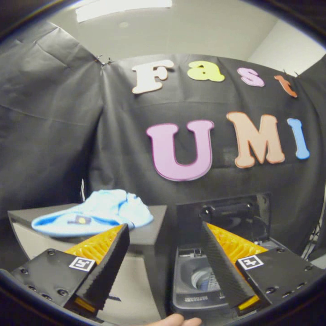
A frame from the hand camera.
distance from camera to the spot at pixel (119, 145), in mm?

about 713 millimeters

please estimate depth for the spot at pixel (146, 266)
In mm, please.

about 156 millimeters

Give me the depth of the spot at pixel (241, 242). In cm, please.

about 9.0 centimeters

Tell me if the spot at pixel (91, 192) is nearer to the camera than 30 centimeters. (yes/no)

no

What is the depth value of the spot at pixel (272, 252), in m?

about 0.058 meters

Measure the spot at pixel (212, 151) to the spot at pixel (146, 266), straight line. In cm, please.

about 59.6 centimeters

